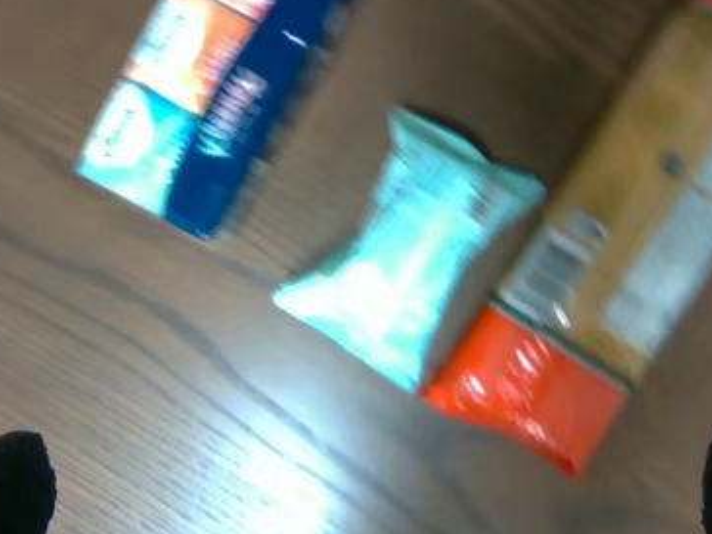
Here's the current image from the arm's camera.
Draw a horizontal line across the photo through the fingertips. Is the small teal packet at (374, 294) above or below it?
above
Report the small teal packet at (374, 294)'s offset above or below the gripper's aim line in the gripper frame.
0.091 m down
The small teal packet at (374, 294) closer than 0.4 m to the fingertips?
yep
